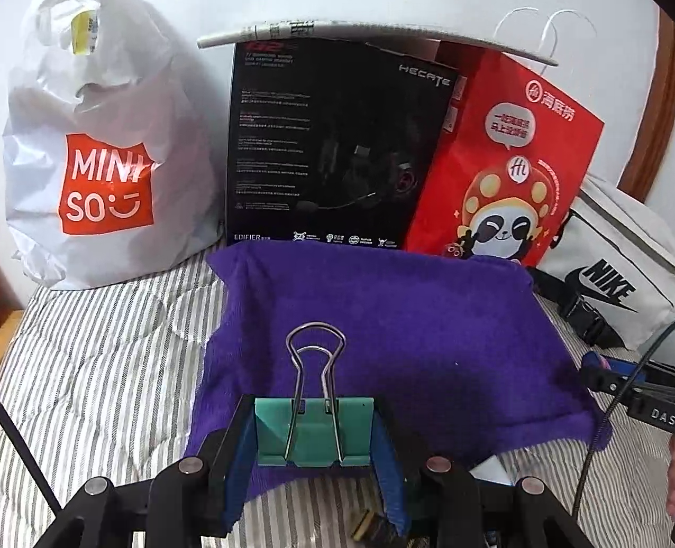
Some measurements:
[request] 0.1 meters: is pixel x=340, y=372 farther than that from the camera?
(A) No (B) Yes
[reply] (B)
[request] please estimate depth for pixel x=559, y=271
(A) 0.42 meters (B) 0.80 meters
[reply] (A)
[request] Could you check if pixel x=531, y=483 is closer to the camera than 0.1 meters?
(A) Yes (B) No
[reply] (A)
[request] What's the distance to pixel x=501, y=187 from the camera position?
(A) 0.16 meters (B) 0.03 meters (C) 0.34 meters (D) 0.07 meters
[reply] (C)
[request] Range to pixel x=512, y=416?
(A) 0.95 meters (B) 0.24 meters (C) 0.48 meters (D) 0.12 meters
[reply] (B)
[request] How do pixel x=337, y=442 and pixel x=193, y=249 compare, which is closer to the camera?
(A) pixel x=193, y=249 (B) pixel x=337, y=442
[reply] (B)
